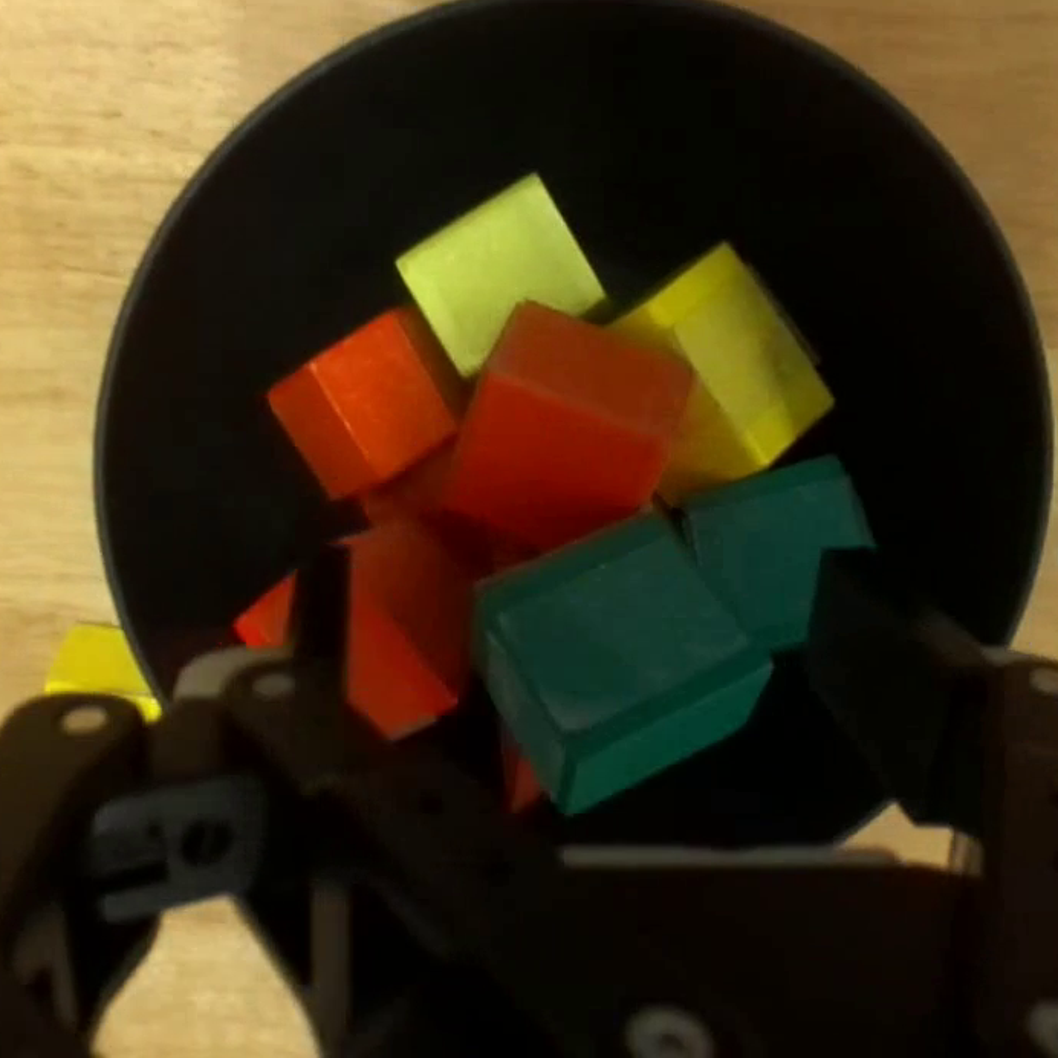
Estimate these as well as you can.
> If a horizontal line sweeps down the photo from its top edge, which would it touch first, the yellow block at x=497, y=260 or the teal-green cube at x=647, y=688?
The yellow block.
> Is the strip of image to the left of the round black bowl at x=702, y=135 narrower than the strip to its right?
No.
